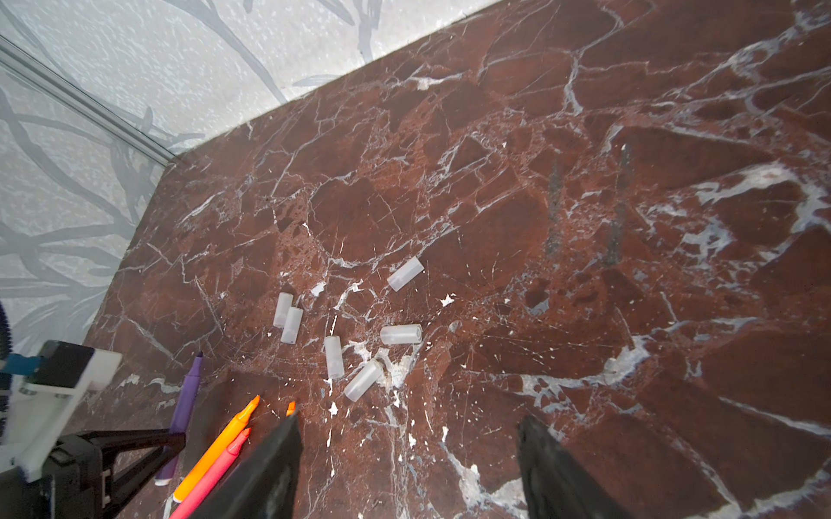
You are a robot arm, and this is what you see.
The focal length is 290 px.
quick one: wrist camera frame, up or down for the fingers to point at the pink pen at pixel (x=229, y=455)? down
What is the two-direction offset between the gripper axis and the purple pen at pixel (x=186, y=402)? 24 cm to the left; 18 cm down
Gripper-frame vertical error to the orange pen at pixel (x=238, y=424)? 19 cm down
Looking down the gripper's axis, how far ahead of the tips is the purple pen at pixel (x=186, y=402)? 15 cm
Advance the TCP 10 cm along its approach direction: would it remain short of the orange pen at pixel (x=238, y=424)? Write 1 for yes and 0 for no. 1
